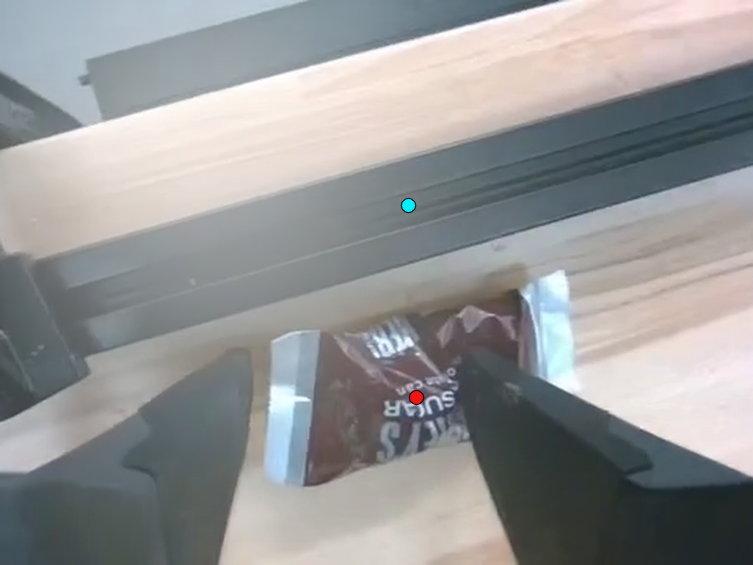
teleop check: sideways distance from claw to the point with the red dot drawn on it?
Right 0.4 in.
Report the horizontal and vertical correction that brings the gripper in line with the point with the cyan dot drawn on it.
Right 0.2 in; up 1.5 in.
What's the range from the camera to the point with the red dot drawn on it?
4.1 in.
